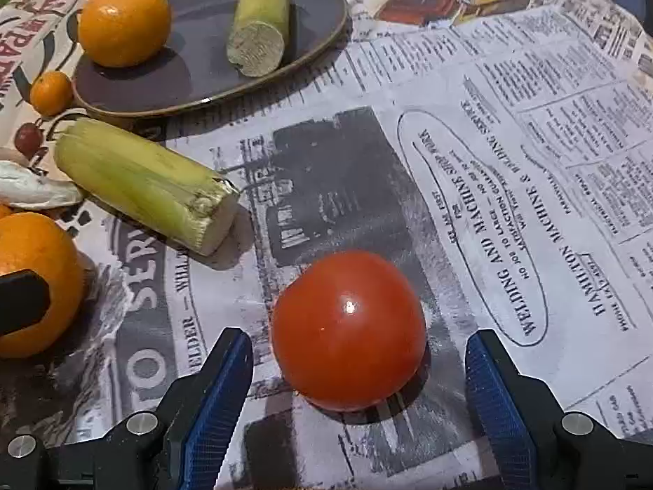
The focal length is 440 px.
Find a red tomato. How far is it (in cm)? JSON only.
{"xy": [347, 324], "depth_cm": 11.7}
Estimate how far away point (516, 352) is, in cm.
14.3
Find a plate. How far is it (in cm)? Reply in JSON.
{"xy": [191, 74], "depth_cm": 24.9}
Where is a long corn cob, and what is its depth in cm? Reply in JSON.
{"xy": [172, 194], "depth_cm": 15.5}
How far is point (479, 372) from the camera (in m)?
0.105
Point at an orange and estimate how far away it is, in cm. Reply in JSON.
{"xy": [125, 23], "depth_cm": 22.7}
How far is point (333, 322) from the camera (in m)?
0.118
